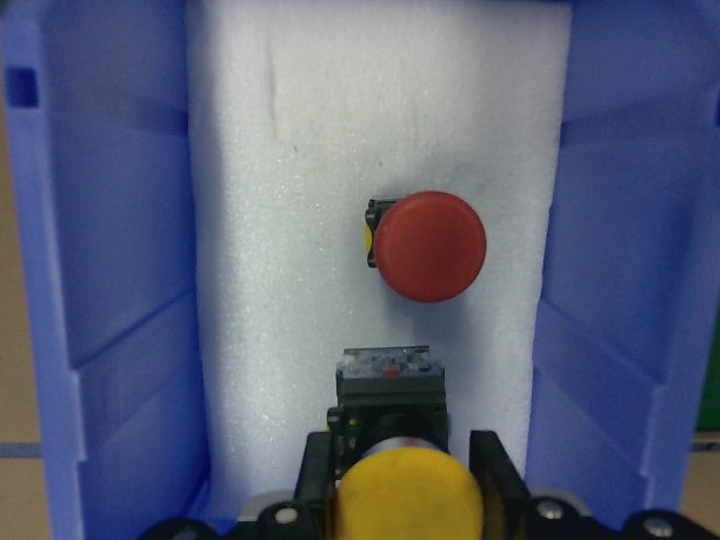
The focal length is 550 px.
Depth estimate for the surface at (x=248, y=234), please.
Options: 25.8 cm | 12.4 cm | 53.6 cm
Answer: 25.8 cm
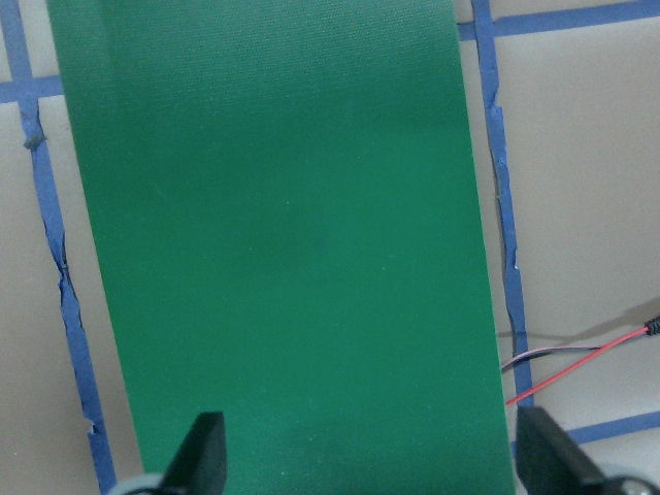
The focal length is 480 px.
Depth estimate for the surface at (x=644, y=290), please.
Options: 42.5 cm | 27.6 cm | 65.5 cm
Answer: 27.6 cm
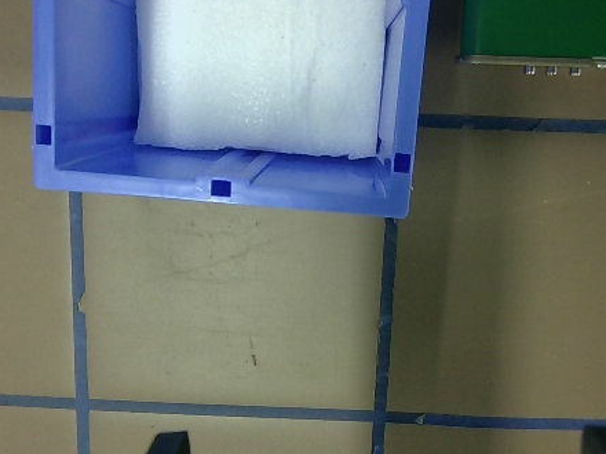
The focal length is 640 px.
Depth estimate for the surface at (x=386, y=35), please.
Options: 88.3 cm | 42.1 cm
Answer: 42.1 cm
